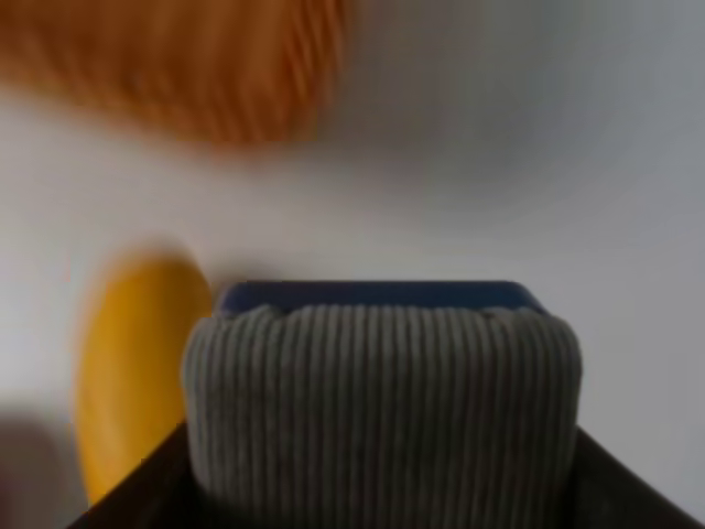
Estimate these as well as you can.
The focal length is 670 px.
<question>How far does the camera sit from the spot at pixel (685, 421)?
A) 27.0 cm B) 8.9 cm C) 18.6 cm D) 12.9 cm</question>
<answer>A)</answer>
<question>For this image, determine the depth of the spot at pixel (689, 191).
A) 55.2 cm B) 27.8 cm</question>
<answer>B)</answer>
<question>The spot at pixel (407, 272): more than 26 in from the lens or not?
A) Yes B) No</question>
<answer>B)</answer>
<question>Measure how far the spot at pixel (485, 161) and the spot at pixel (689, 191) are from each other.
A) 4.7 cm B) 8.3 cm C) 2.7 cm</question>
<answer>B)</answer>
